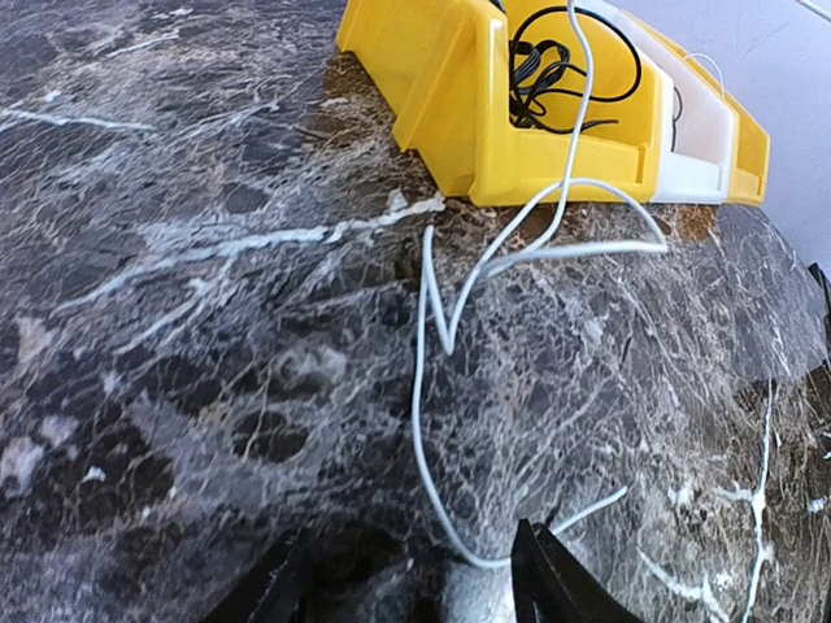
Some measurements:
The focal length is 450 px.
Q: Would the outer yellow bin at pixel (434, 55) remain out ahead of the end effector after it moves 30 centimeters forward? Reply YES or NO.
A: NO
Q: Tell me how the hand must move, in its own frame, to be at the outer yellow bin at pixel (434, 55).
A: right: 0.8 centimeters; up: 11.6 centimeters; forward: 11.3 centimeters
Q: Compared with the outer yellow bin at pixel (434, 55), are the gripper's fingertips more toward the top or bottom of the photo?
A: bottom
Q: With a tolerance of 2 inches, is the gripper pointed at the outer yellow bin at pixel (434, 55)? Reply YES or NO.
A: NO
